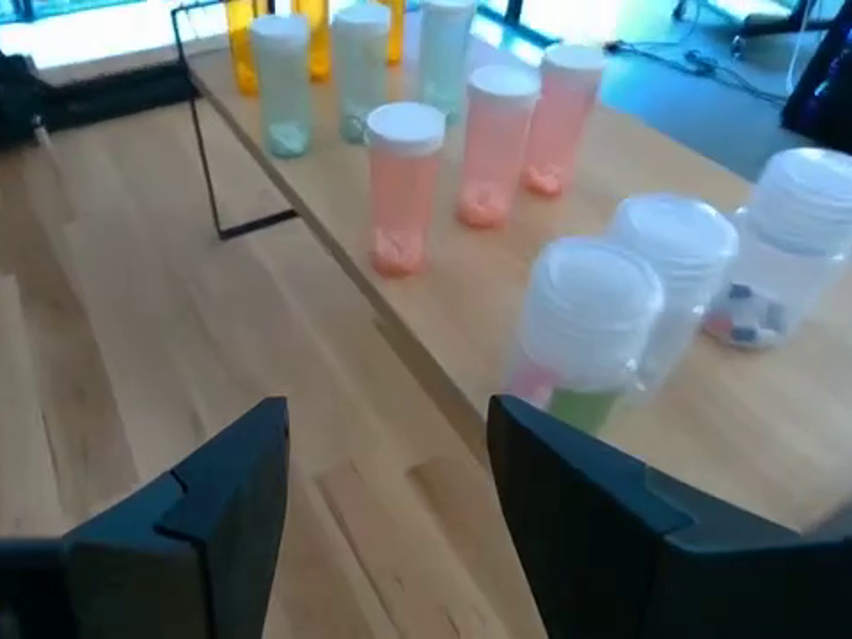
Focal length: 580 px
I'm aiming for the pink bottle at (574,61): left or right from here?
right

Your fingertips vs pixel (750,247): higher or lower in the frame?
lower

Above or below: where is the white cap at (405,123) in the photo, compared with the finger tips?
above

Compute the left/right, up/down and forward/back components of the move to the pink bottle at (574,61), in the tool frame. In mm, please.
81 mm to the right / 72 mm up / 153 mm forward

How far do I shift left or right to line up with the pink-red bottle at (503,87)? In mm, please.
48 mm to the right

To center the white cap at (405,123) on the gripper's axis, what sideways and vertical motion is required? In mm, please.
10 mm to the right / 50 mm up

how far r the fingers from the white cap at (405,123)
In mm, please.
119 mm

